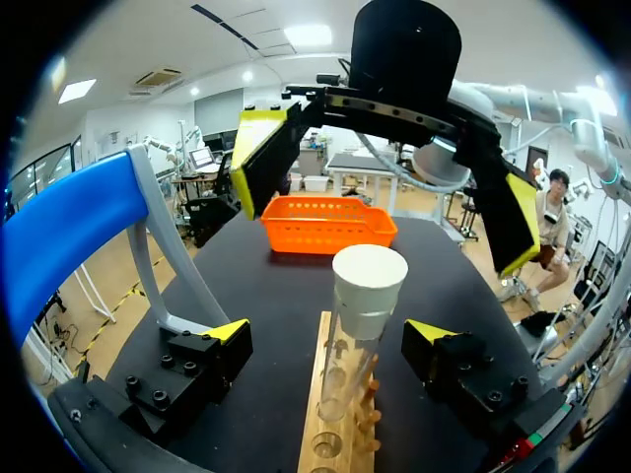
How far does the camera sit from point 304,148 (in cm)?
358.9

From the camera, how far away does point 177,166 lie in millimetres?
2008

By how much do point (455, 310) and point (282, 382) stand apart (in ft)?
1.01

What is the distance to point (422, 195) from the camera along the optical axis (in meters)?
3.78

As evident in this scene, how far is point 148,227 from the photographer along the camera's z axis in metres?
0.15

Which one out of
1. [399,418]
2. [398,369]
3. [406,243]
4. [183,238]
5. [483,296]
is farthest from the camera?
[183,238]

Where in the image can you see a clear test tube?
(356, 365)

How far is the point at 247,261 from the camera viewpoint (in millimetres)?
431

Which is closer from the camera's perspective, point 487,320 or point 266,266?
point 487,320

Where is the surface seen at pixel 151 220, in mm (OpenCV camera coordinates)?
(-164, -25, 145)

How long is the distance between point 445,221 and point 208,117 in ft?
20.33

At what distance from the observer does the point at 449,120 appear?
0.323 ft

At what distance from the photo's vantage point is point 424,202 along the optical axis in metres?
3.41

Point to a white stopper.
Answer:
(371, 280)

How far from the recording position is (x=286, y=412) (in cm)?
17.8

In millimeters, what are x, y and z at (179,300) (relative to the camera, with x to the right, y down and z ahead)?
(-271, 100, 312)

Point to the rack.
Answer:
(330, 434)

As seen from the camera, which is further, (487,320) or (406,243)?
(406,243)

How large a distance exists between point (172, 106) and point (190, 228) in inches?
169.38

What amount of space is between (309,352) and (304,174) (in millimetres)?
3761
